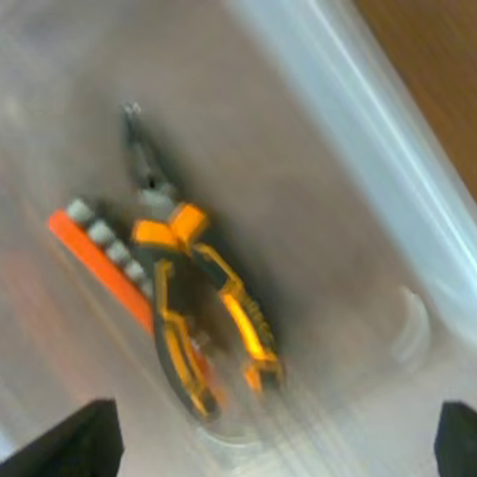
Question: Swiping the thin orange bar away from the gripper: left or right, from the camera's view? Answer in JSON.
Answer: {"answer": "left"}

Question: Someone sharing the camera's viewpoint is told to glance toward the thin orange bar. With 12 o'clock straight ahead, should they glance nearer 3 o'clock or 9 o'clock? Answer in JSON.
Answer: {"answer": "9 o'clock"}

